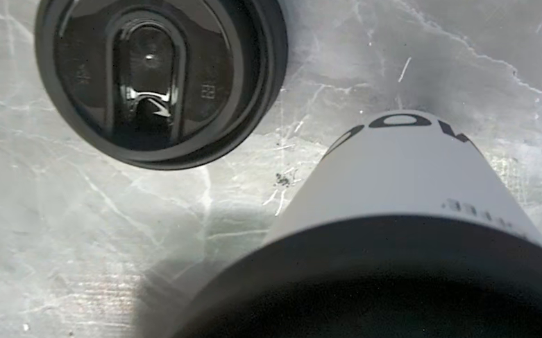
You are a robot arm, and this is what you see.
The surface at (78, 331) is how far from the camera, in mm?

The camera is 281 millimeters from the surface at (78, 331).

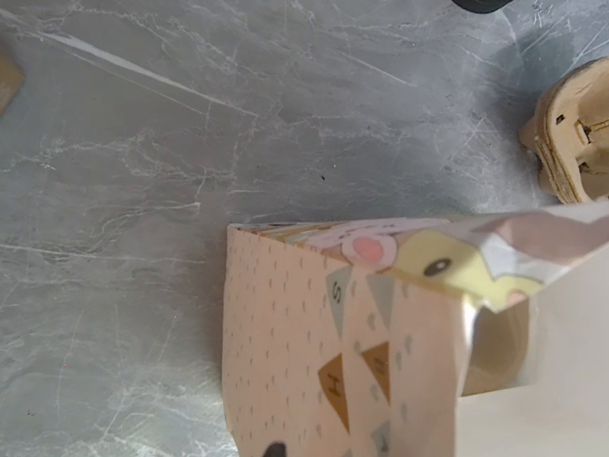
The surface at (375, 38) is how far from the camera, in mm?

The camera is 354 millimeters from the surface at (375, 38).

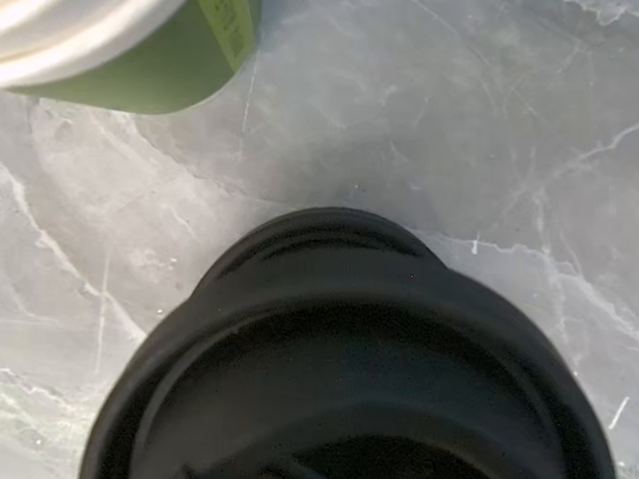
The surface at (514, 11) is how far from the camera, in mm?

The camera is 190 millimeters from the surface at (514, 11).

